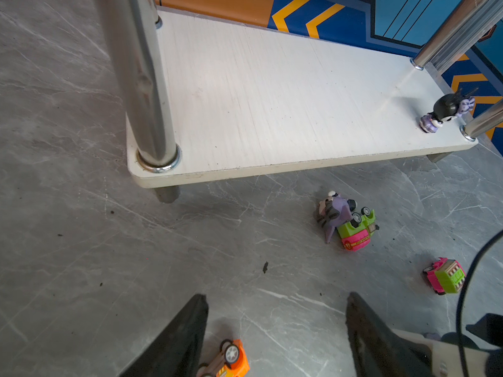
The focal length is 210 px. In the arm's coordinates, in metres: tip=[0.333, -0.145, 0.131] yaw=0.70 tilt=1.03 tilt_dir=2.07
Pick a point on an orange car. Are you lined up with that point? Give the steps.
Orange car: pixel (231, 357)
Spot straight below the gripper: (231, 311)
Error right in the image ≈ -0.001 m
Error up in the image ≈ -0.028 m
Image right, in the arm's axes = (cos(yaw), sin(yaw)) = (cos(0.70), sin(0.70)) = (0.765, 0.644)
Image up, in the arm's axes = (-sin(yaw), cos(yaw)) = (-0.644, 0.765)
Move = error right · image right + error up · image up = -0.001 · (0.765, 0.644) + (-0.028) · (-0.644, 0.765) = (0.017, -0.022) m
Goal = tip + move = (0.333, -0.145) + (0.017, -0.022) = (0.350, -0.167) m
Distance to move = √(0.017² + (-0.022)²) = 0.028 m
Lined up (within 0.02 m)? 0.028 ≥ 0.02, so no
